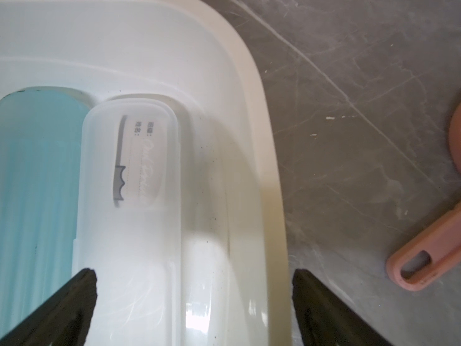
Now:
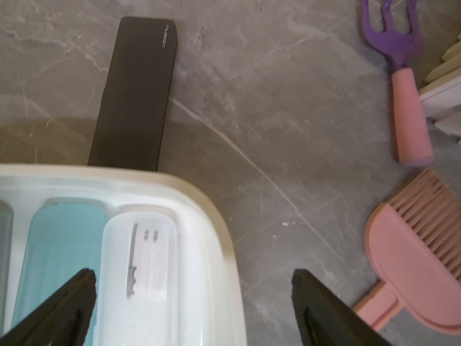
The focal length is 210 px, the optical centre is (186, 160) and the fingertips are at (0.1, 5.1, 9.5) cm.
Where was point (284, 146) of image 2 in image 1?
[331, 14]
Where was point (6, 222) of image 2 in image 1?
out of view
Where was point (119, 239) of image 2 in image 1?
[103, 132]
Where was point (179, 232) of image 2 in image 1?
[182, 124]
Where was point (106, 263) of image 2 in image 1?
[87, 162]
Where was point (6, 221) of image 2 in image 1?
out of view
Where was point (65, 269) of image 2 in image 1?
[37, 172]
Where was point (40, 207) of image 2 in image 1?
[5, 96]
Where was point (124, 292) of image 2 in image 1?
[110, 198]
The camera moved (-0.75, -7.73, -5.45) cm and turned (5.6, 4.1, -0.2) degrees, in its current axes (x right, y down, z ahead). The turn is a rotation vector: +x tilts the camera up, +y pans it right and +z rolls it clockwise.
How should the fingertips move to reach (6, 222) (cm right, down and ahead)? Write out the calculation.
Same point in image 1: out of view, so can't triangulate
Estimated depth ≈ 22.6 cm
Right of the camera ≈ -19.4 cm
Down from the camera ≈ 6.3 cm
Offset = (right, down, depth) − fingertips = (-19.4, 6.3, 22.6) − (0.1, 5.1, 9.5) = (-19.5, 1.2, 13.1) cm
Between the fingers? no
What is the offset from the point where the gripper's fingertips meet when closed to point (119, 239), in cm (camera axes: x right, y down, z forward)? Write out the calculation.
Same point in image 1: (103, 132)
Lens distortion: small, but non-square pixels can throw off triangulation
Estimated depth ≈ 21.2 cm
Right of the camera ≈ -6.8 cm
Down from the camera ≈ 7.5 cm
Offset = (right, down, depth) − fingertips = (-6.8, 7.5, 21.2) − (0.1, 5.1, 9.5) = (-6.9, 2.4, 11.7) cm
Between the fingers? no
